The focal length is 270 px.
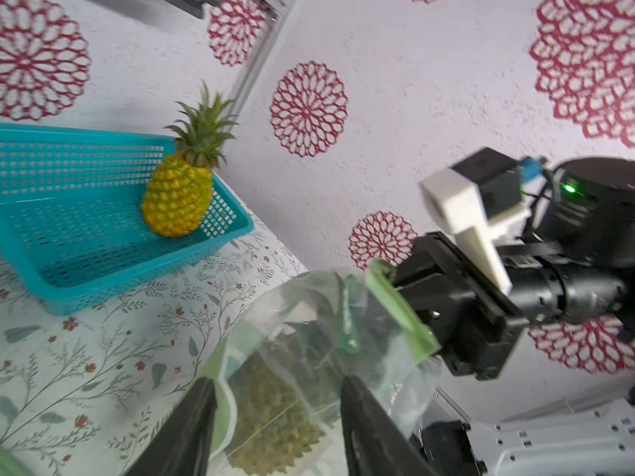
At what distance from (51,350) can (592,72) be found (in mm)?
881

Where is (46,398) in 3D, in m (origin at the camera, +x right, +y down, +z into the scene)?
(-0.284, 0.159, 0.255)

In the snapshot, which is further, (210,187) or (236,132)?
(236,132)

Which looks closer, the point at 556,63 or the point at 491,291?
the point at 491,291

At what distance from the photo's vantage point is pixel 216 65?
1.898 ft

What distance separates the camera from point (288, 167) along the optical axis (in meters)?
0.755

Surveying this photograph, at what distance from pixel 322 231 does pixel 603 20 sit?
0.607 metres

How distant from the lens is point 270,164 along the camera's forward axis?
772 millimetres

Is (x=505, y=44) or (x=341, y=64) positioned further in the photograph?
(x=341, y=64)

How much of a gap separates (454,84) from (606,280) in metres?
0.478

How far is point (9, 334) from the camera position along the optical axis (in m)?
0.265

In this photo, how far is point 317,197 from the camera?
74.8 cm

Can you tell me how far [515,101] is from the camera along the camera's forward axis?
0.555 meters

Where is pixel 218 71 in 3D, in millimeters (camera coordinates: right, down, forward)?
(-225, -353, 592)

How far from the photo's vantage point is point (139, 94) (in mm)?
472

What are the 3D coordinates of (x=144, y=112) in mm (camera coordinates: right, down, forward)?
(-345, -234, 505)

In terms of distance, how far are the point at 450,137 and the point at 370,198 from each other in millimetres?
203

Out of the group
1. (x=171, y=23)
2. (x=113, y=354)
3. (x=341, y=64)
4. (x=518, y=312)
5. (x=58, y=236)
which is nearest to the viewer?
(x=518, y=312)

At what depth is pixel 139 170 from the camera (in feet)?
1.666

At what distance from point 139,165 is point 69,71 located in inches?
6.92

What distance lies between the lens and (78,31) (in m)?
0.339

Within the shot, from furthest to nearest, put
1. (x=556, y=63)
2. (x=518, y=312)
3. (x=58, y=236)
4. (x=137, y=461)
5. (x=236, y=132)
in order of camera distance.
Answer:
(x=236, y=132) > (x=556, y=63) > (x=58, y=236) > (x=518, y=312) > (x=137, y=461)

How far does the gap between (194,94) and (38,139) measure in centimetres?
31.5
